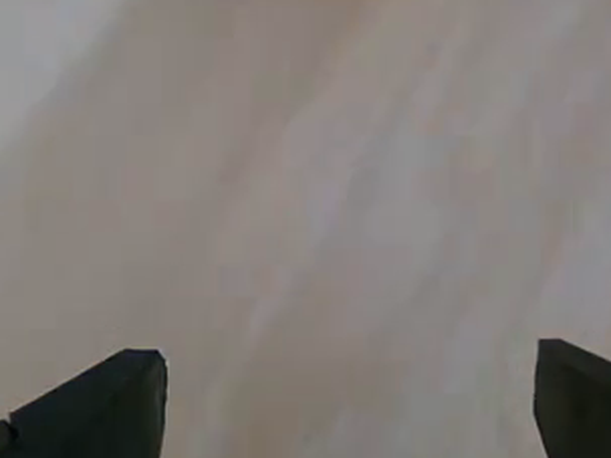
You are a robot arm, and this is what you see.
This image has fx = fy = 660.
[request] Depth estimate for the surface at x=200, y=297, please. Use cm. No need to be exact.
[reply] 15cm
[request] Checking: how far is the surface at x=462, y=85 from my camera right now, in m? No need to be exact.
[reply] 0.17m
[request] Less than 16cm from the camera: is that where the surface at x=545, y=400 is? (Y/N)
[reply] Y
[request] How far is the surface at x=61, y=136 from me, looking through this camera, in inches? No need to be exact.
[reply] 6in
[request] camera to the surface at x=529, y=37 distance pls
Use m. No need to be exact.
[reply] 0.17m
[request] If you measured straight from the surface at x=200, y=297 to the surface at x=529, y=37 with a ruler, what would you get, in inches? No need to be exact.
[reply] 4in
